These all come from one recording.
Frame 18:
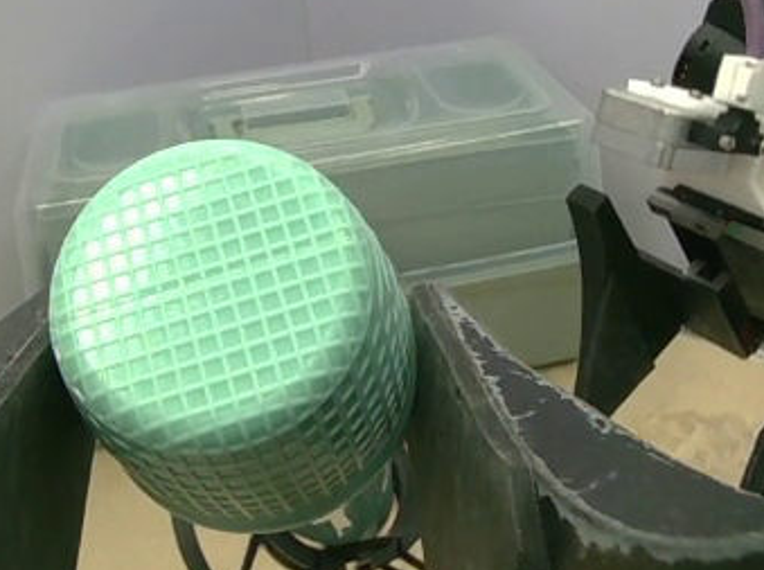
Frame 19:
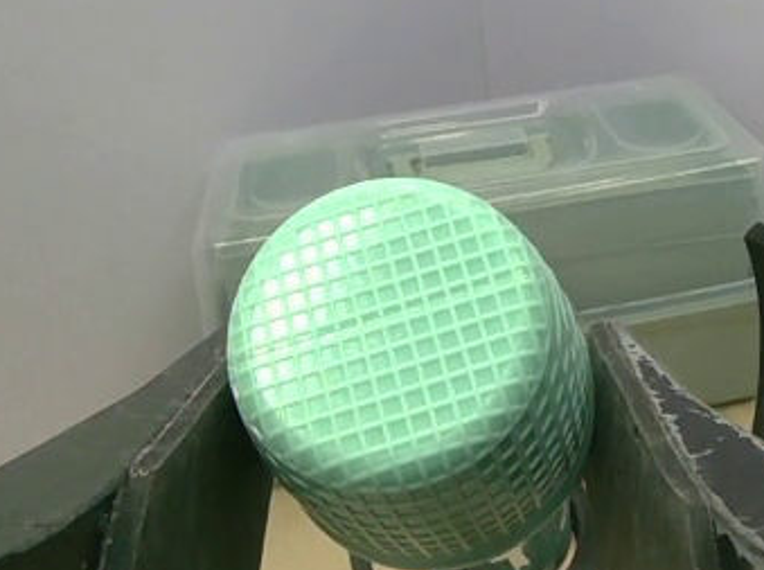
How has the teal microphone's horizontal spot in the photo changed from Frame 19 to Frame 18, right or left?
left
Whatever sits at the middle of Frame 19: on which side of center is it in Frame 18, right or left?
left
